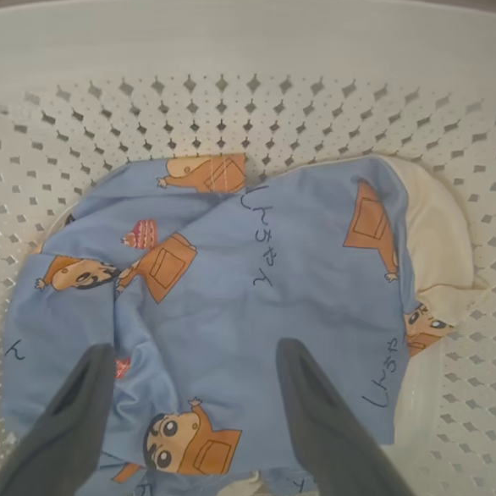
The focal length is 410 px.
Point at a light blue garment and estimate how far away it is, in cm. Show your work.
Position in the image: (251, 280)
Edge pixels: (3, 340), (403, 334)
Size in the image = √((403 - 3)² + (340 - 334)²) = 400 px
True size ≈ 21.7 cm
Depth = focal length × true size / size in the image = 410 × 21.7 / 400 = 22.2 cm
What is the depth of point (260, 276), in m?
0.232
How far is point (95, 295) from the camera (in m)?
0.225
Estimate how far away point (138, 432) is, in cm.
21.2
